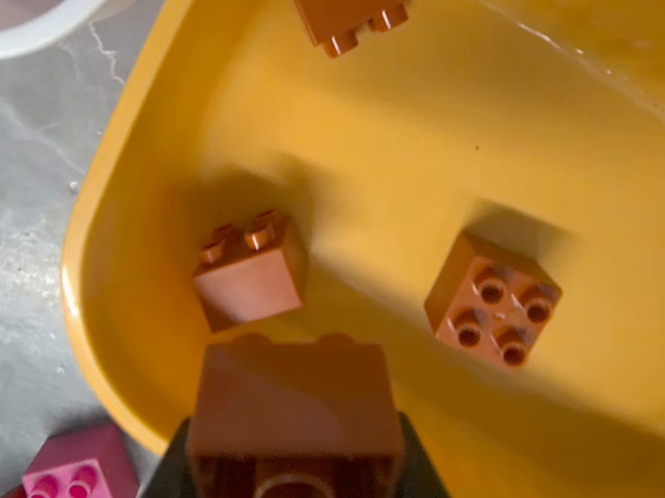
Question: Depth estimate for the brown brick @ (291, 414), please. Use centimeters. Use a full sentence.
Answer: The camera is separated from the brown brick @ (291, 414) by 8.1 centimeters.

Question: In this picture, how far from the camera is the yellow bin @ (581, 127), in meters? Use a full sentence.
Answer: The distance between the lens and the yellow bin @ (581, 127) is 0.182 meters.

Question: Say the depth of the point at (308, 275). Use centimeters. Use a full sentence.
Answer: The z-distance from the camera to the point at (308, 275) is 19.2 centimeters.

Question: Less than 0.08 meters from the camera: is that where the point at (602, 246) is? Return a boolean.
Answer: false

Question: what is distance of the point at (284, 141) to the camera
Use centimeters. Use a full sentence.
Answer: From the lens, the point at (284, 141) is about 17.5 centimeters away.

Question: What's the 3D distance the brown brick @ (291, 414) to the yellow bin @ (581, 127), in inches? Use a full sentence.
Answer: The distance of the brown brick @ (291, 414) from the yellow bin @ (581, 127) is about 5.9 inches.

